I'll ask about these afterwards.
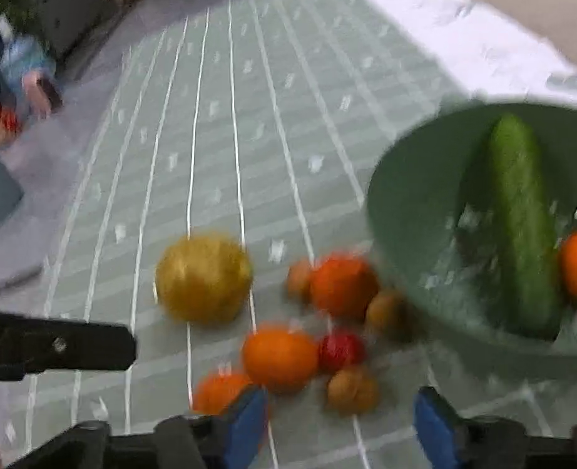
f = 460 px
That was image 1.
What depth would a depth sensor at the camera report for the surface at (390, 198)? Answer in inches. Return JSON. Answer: {"answer_in": 10.7}
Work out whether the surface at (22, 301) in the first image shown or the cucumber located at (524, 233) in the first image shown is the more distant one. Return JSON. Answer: {"answer": "surface at (22, 301) in the first image shown"}
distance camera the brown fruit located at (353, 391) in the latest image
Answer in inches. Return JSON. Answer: {"answer_in": 9.3}
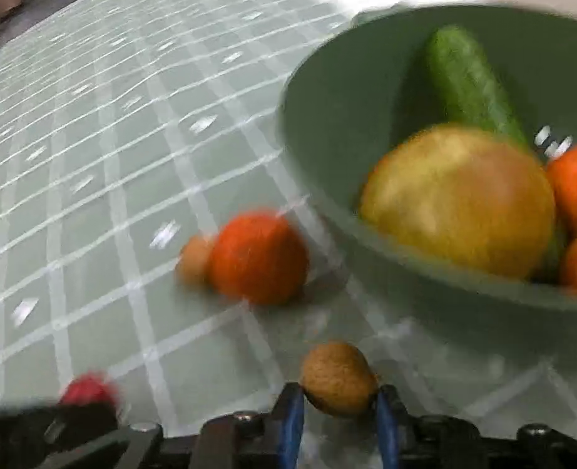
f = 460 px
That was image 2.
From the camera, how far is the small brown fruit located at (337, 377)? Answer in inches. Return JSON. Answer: {"answer_in": 5.3}
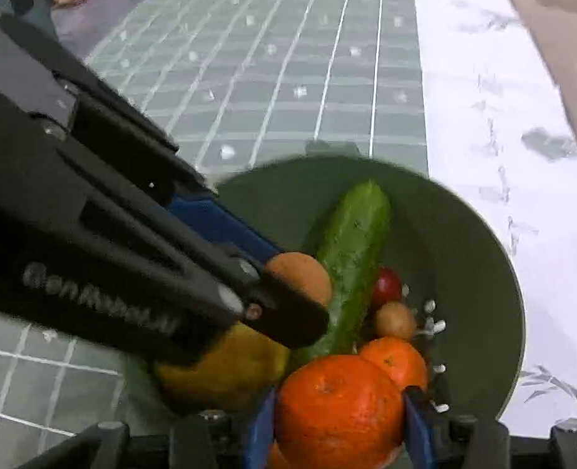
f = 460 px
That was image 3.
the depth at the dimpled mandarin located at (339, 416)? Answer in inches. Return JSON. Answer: {"answer_in": 4.3}
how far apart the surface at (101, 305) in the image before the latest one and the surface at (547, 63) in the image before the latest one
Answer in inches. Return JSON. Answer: {"answer_in": 10.8}
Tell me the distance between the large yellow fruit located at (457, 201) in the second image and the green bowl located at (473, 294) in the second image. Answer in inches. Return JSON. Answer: {"answer_in": 1.2}
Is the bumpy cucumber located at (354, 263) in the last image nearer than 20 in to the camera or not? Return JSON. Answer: {"answer": true}
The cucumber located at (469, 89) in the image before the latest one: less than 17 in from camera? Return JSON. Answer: {"answer": true}
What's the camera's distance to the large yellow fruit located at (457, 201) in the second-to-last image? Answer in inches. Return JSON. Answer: {"answer_in": 4.9}
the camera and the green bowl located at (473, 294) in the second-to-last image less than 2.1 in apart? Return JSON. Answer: {"answer": false}
